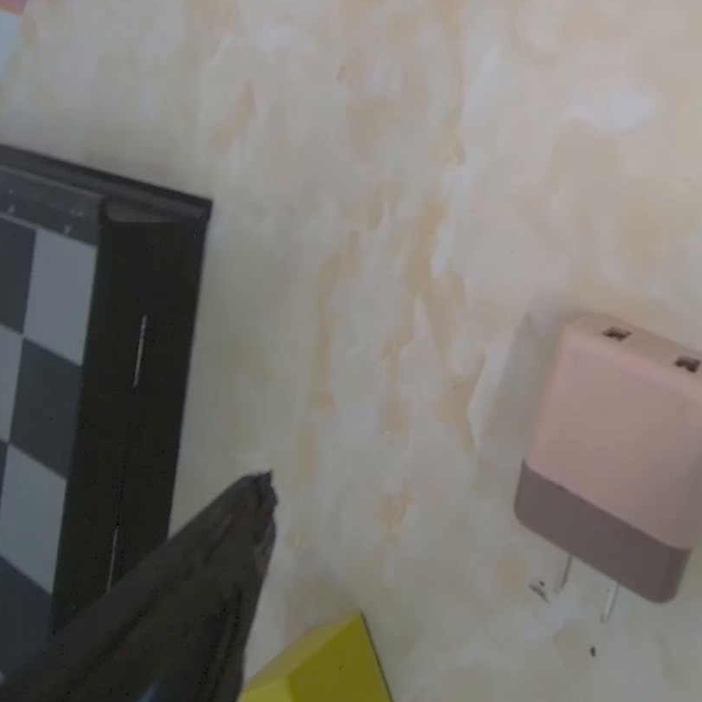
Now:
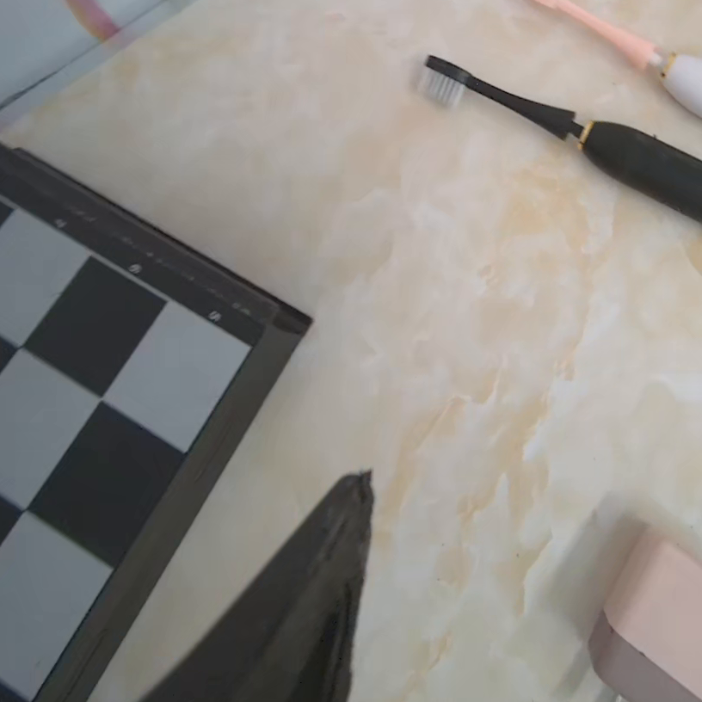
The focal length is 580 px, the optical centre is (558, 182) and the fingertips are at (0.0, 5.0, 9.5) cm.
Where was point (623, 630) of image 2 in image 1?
[533, 458]
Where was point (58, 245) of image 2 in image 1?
out of view
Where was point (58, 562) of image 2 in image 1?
[35, 481]
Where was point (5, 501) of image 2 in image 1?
out of view
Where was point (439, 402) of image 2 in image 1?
[336, 241]
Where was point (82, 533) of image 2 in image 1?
[41, 454]
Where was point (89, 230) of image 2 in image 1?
out of view
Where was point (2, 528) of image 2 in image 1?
[1, 460]
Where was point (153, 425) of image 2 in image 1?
[57, 348]
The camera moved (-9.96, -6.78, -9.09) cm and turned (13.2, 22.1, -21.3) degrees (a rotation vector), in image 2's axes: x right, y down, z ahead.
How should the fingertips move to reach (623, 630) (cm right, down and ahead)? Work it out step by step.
Match in image 1: (533, 458)
Lens distortion: small
With the camera's turn undone = (533, 458) rotated by (-13.2, -22.1, 21.3) degrees = (103, 616)
Disparity in x = 103 - 623 = -520 px
Pixels from centre = 103 - 558 = -455 px
Depth = (focal length * move right - pixels from centre * move ahead) / disparity = (580 * (-9.96) - (-455) * (-9.09)) / (-520) = (-5776.8 - 4135.95) / (-520) = -9912.75 / (-520) = 19.1 cm
Right of the camera: about 2.1 cm
Down from the camera: about 13.8 cm
Offset = (right, down, depth) - fingertips = (2.1, 13.8, 19.1) - (0.0, 5.0, 9.5) = (2.1, 8.8, 9.6) cm
Between the fingers? no
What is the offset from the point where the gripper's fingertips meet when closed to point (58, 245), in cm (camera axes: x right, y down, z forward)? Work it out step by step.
Match in image 1: out of view, so can't triangulate
Depth by eye: about 21.2 cm
Right of the camera = (x - centre x) * depth / focal length = (58 - 558) * 21.2 / 580 = -18.3 cm
Down from the camera = (y - centre y) * depth / focal length = (245 - 182) * 21.2 / 580 = 2.3 cm
Offset = (right, down, depth) - fingertips = (-18.3, 2.3, 21.2) - (0.0, 5.0, 9.5) = (-18.3, -2.7, 11.7) cm
Between the fingers? no
